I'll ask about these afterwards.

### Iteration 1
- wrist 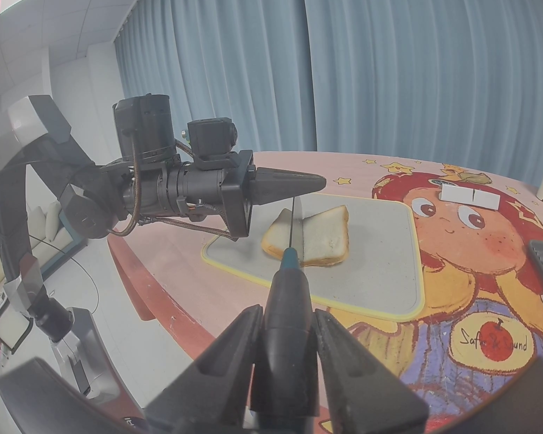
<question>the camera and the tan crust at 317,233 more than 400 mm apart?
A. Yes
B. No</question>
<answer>B</answer>

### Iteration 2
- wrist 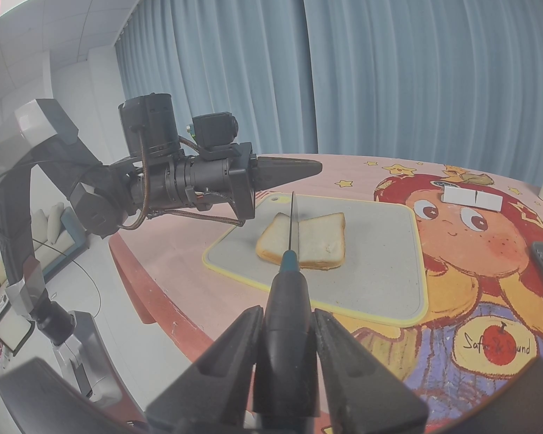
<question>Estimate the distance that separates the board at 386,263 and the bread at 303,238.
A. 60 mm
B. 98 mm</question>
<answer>B</answer>
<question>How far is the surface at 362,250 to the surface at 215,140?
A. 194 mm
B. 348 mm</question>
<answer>A</answer>

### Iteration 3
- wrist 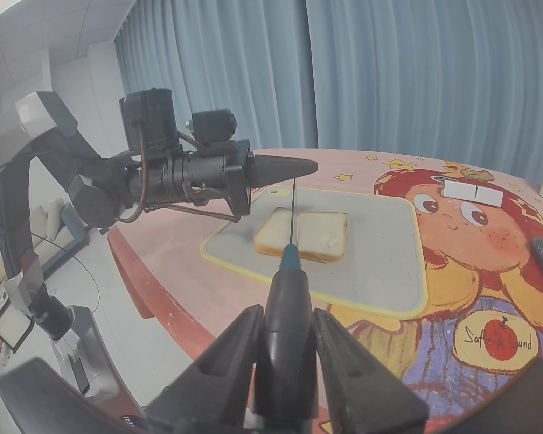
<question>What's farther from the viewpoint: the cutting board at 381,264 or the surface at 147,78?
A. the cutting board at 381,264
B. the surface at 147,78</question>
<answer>B</answer>
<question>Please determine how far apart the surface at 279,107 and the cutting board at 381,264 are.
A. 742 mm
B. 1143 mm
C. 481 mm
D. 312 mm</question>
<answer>B</answer>
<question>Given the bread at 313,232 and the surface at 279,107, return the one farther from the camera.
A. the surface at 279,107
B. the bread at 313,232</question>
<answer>A</answer>
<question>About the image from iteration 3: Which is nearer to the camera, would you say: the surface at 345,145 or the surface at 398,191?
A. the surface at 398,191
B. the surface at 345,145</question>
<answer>A</answer>

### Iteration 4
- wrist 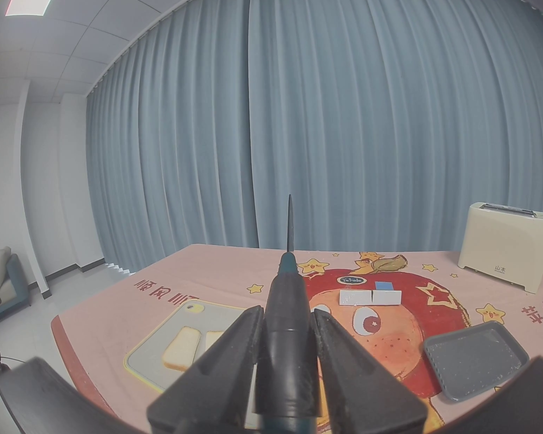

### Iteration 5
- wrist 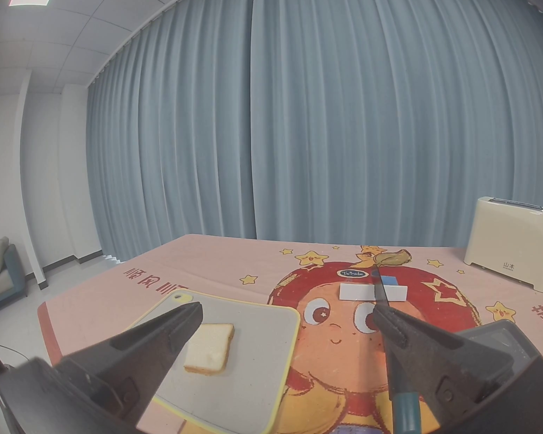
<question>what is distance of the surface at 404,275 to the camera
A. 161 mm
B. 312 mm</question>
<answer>B</answer>
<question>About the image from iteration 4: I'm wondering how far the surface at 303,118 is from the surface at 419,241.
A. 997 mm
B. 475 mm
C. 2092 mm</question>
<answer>A</answer>
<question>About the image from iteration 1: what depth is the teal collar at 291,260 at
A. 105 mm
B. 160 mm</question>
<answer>A</answer>
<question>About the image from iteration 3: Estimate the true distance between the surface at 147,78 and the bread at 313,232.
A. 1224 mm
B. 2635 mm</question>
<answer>B</answer>
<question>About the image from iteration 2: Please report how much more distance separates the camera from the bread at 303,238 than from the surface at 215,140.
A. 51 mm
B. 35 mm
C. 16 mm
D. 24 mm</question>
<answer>A</answer>
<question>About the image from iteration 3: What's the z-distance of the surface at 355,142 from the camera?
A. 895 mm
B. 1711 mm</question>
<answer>A</answer>
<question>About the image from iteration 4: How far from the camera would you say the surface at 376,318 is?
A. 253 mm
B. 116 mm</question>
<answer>A</answer>
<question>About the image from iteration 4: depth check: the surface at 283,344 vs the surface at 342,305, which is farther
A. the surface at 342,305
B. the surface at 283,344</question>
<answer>A</answer>
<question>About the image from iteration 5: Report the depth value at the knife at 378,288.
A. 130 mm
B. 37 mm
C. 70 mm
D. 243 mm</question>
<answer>D</answer>
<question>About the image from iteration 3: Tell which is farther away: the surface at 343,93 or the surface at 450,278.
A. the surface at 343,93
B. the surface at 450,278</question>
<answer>A</answer>
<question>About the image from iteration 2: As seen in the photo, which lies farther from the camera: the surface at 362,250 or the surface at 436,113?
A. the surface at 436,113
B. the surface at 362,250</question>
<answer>A</answer>
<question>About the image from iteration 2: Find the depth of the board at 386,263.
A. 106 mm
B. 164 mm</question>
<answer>B</answer>
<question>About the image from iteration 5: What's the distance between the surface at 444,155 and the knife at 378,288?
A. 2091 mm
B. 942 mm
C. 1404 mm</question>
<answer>B</answer>
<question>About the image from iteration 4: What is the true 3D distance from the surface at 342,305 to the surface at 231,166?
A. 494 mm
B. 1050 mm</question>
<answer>B</answer>
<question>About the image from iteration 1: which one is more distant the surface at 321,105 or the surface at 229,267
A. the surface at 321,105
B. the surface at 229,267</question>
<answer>A</answer>
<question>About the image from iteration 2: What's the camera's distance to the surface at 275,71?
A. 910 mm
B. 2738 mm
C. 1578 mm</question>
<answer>A</answer>
